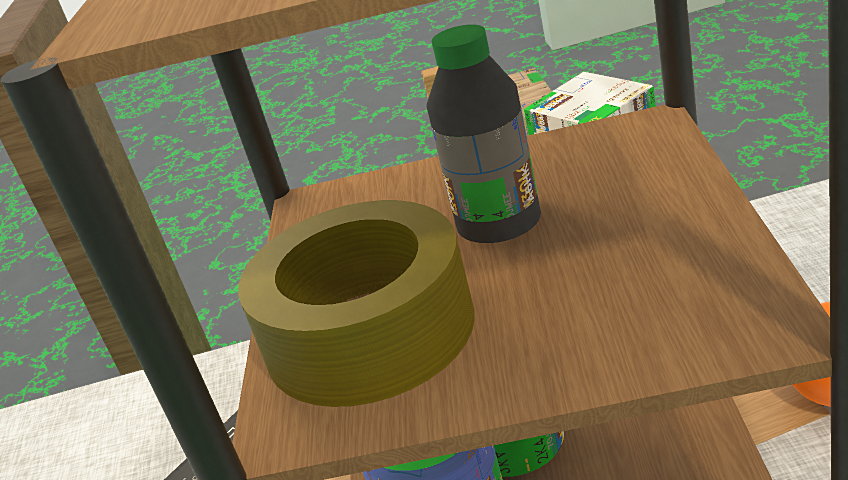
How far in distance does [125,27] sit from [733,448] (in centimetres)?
50.1

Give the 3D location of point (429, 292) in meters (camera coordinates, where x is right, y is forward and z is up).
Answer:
(0.003, 0.458, -0.025)

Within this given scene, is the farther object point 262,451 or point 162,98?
point 162,98

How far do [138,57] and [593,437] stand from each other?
0.477 meters

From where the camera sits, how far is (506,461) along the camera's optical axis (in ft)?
2.212

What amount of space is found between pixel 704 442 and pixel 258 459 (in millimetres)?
356

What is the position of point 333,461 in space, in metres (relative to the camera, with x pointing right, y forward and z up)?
(-0.041, 0.441, -0.101)

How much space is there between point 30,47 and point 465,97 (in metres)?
1.421

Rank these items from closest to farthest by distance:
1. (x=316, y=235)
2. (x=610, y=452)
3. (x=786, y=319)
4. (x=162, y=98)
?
(x=786, y=319) < (x=316, y=235) < (x=610, y=452) < (x=162, y=98)

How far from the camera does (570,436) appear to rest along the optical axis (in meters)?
0.710

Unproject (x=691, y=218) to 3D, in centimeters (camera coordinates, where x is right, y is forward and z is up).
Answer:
(15.0, 54.0, 1.2)

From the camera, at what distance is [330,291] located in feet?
1.777

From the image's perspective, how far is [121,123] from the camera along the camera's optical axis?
4.061 meters

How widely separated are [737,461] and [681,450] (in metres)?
0.038

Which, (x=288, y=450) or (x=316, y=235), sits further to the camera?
(x=316, y=235)

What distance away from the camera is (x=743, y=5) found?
142.38 inches

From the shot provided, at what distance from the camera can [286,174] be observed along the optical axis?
3.284m

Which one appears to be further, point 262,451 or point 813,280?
point 813,280

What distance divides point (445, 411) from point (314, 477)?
0.068 m

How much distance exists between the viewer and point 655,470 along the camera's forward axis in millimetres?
665

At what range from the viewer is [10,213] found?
353.5 centimetres

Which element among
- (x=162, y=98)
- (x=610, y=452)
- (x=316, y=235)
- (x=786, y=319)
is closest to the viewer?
(x=786, y=319)

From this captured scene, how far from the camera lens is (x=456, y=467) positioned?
54.0 cm
